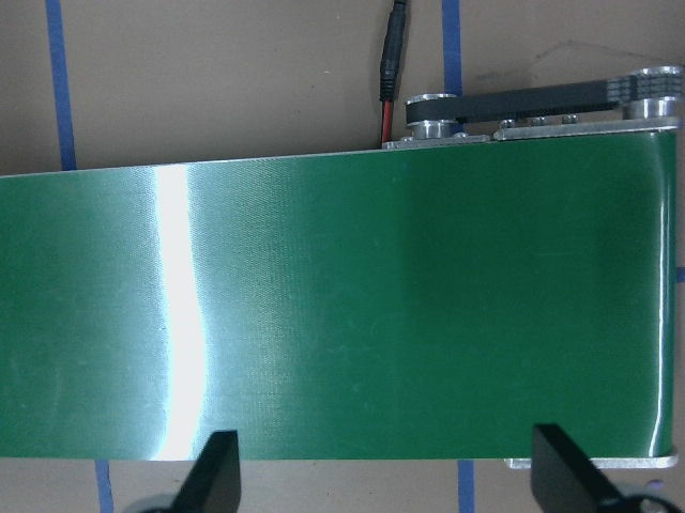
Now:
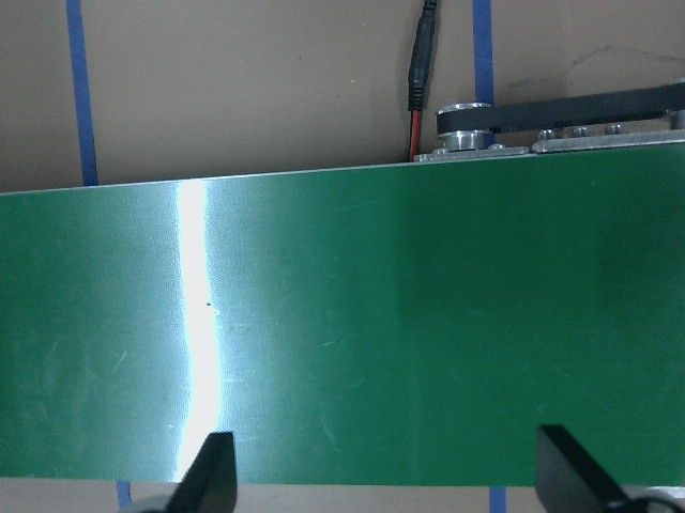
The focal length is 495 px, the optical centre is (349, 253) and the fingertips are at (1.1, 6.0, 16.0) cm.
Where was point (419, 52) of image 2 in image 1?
[390, 45]
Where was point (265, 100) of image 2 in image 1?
[242, 90]
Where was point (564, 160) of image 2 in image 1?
[523, 148]
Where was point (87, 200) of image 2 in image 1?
[65, 185]
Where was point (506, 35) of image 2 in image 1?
[474, 30]
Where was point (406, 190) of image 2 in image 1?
[381, 176]
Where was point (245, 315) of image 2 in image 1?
[231, 301]
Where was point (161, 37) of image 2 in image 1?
[139, 28]
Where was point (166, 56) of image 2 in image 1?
[144, 45]
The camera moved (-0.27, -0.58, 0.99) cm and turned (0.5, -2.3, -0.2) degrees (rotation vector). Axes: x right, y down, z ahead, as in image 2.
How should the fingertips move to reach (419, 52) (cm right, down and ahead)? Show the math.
Match in image 1: (390, 45)
Lens distortion: small
Without the rotation = (390, 45) rotated by (-0.5, 2.3, 0.2) degrees = (411, 49)
Shift in x = 411 - 419 = -8 px, too small to triangulate
Depth ≈ 26.8 cm
Right of the camera = (x - centre x) × depth / focal length = (419 - 349) × 26.8 / 495 = 3.8 cm
Down from the camera = (y - centre y) × depth / focal length = (52 - 253) × 26.8 / 495 = -10.9 cm
From the fingertips = (right, down, depth) - fingertips = (3.8, -10.9, 26.8) - (1.1, 6.0, 16.0) = (2.7, -16.9, 10.8) cm
Is that point where the fingertips would close? no
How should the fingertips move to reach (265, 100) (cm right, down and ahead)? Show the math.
Match in image 1: (242, 90)
Lens distortion: small
Without the rotation = (242, 90) rotated by (-0.5, 2.3, 0.2) degrees = (263, 96)
Shift in y = 96 - 100 = -4 px, too small to triangulate
Depth ≈ 29.0 cm
Right of the camera = (x - centre x) × depth / focal length = (265 - 349) × 29.0 / 495 = -4.9 cm
Down from the camera = (y - centre y) × depth / focal length = (100 - 253) × 29.0 / 495 = -9.0 cm
From the fingertips = (right, down, depth) - fingertips = (-4.9, -9.0, 29.0) - (1.1, 6.0, 16.0) = (-6.0, -15.0, 13.0) cm
Is that point where the fingertips would close? no
